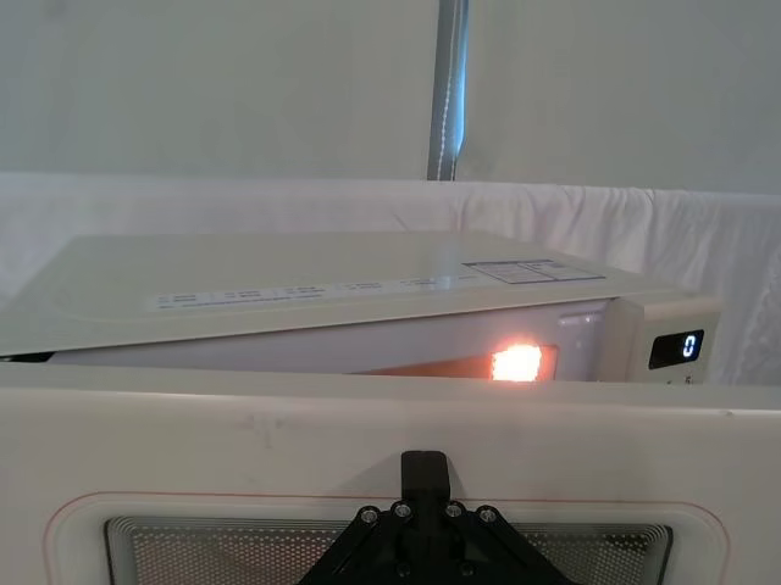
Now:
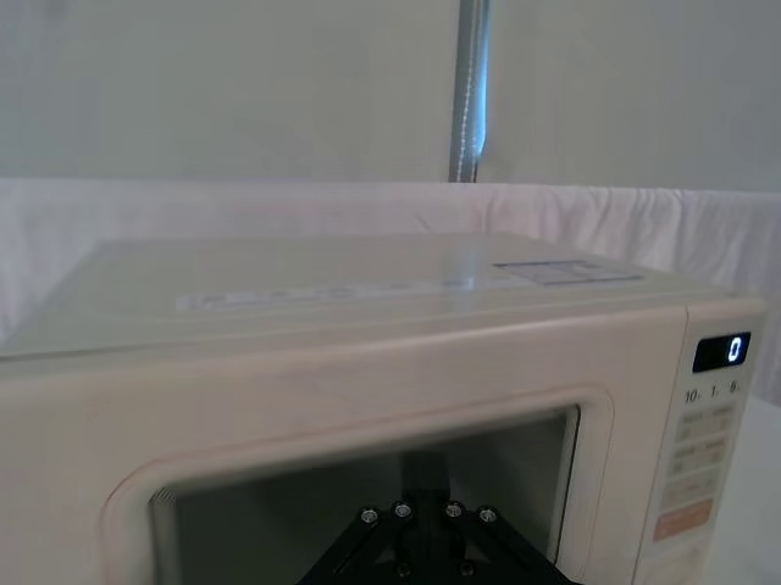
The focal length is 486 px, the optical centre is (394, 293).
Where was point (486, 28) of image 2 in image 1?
[465, 27]
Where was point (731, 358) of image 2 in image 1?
[686, 355]
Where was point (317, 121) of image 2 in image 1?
[297, 117]
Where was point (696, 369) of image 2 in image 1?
[652, 366]
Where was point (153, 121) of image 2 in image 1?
[130, 114]
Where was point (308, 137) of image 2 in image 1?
[287, 132]
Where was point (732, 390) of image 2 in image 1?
[688, 383]
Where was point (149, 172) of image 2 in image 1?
[126, 166]
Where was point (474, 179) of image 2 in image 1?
[452, 176]
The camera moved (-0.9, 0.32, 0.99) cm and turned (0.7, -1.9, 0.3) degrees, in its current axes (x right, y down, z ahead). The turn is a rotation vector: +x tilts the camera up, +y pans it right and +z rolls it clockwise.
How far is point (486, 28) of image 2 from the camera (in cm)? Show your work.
Same point in image 1: (465, 27)
Lens distortion: small
Corrected for the turn = (465, 27) rotated by (-0.7, 1.9, -0.3) degrees = (480, 33)
Shift in x = 480 − 486 = -6 px, too small to triangulate
Depth by eye ≈ 80.6 cm
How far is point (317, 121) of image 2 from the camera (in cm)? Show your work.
Same point in image 1: (297, 117)
Lens distortion: small
Corrected for the turn = (297, 117) rotated by (-0.7, 1.9, -0.3) degrees = (313, 125)
Shift in x = 313 − 317 = -4 px, too small to triangulate
Depth by eye ≈ 77.1 cm
